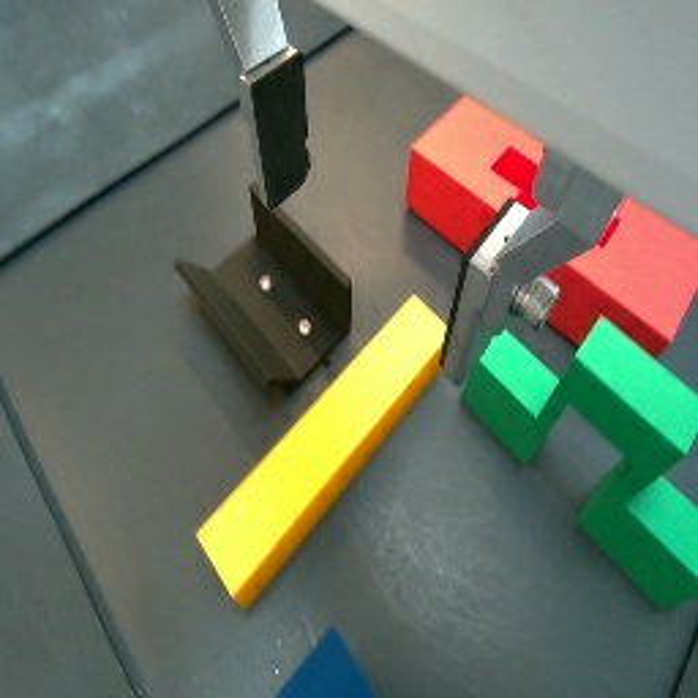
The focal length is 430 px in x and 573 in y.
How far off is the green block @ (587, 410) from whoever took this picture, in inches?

The green block @ (587, 410) sits about 9.4 in away.

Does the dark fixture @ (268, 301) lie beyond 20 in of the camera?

No.

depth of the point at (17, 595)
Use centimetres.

I'd say 24.4 cm.

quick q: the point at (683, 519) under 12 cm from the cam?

No.

